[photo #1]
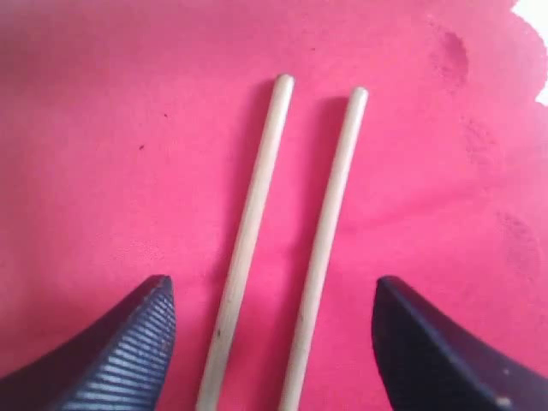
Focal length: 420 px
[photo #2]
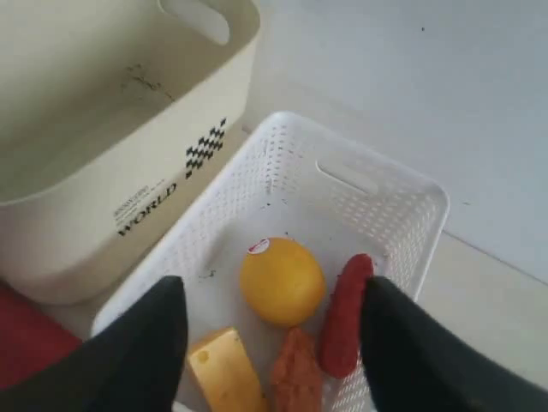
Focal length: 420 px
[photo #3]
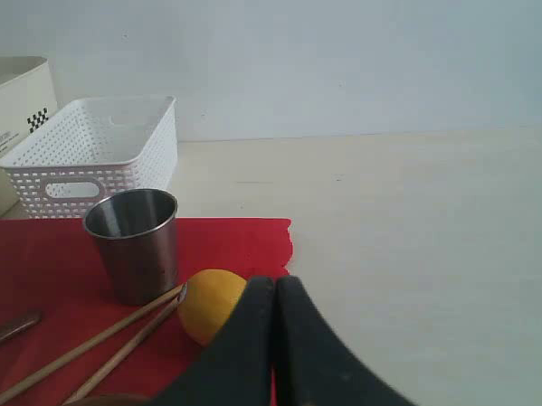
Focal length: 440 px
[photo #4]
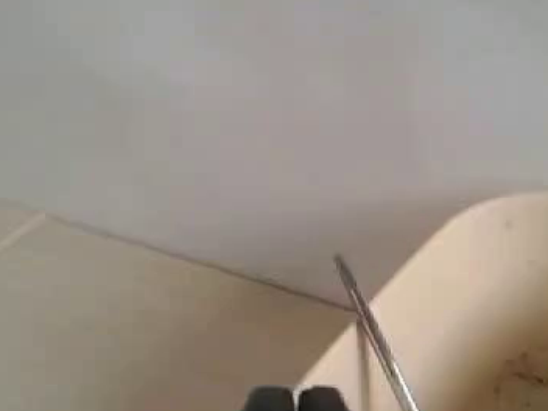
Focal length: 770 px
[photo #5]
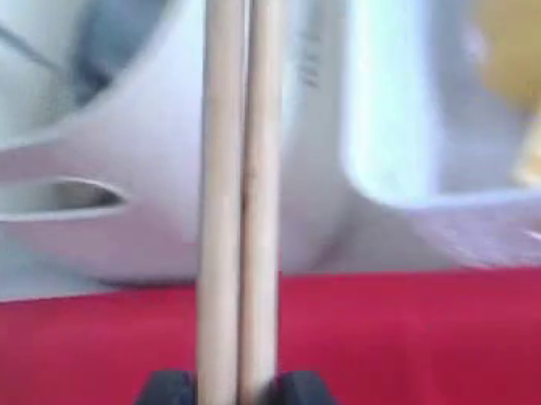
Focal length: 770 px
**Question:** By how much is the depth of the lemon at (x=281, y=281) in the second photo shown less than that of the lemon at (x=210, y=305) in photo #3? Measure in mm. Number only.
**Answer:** 44

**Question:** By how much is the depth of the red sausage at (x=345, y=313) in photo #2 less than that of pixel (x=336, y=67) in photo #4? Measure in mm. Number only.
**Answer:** 173

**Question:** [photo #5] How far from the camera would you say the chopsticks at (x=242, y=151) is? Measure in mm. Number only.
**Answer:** 117

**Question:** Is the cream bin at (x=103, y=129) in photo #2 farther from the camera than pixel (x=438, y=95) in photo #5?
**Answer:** Yes

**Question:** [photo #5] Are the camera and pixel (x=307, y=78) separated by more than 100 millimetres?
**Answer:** Yes

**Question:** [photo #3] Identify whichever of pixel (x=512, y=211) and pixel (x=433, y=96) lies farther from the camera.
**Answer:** pixel (x=433, y=96)

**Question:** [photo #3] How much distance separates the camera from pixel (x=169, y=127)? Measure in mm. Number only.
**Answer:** 575

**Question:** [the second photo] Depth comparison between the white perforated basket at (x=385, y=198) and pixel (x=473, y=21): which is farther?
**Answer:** white perforated basket at (x=385, y=198)

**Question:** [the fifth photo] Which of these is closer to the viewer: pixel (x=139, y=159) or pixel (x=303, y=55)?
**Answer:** pixel (x=139, y=159)

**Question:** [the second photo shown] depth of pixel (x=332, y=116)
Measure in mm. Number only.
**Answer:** 361

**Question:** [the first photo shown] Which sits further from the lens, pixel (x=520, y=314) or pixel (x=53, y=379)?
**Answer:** pixel (x=520, y=314)

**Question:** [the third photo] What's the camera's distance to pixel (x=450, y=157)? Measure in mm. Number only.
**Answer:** 611

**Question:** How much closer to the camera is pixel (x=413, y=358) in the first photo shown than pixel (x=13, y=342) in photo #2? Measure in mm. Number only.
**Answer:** 187

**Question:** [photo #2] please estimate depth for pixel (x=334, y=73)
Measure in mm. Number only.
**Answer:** 333

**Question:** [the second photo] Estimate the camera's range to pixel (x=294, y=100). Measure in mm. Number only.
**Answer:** 372

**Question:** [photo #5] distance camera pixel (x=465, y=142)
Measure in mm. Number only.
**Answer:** 319

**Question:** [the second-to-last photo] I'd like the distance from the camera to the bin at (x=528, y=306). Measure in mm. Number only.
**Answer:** 450

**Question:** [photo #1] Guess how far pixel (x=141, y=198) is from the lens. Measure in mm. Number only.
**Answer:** 146

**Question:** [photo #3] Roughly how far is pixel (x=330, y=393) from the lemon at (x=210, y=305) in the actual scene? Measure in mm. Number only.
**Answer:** 262

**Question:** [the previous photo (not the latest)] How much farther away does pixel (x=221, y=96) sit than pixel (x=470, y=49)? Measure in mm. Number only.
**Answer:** 133

